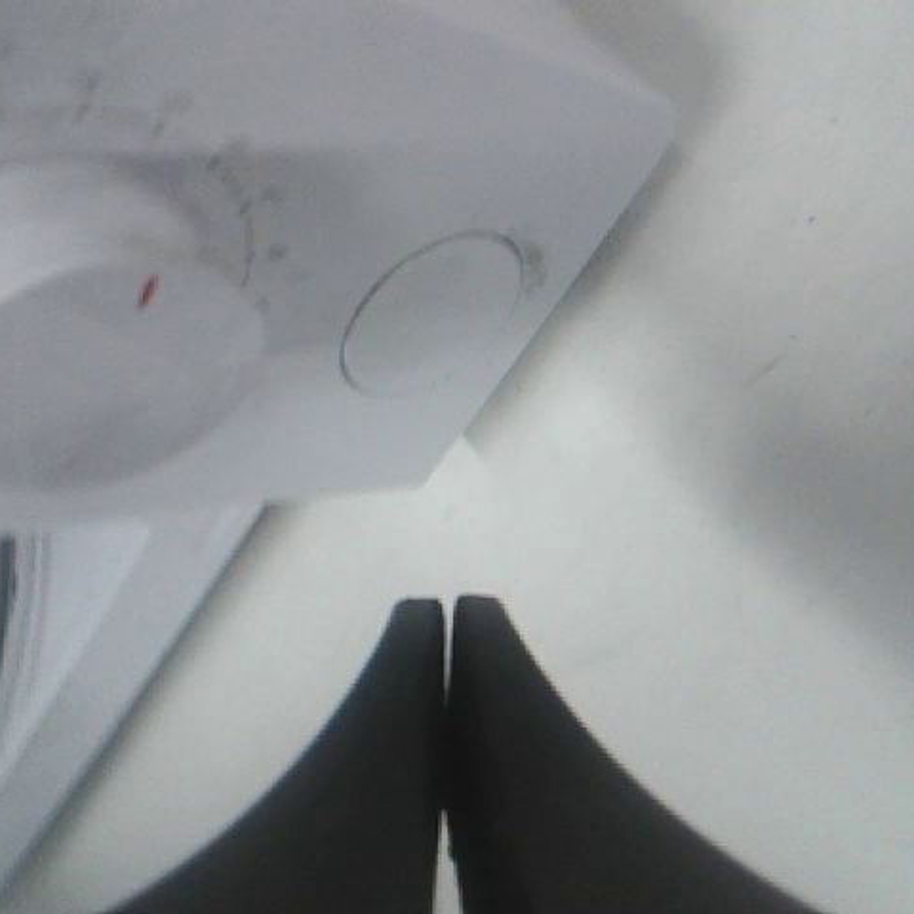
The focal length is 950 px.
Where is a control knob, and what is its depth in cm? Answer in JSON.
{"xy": [79, 364], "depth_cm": 9.9}
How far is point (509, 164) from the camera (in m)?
0.14
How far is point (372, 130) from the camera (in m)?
0.12
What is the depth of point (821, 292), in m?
0.16
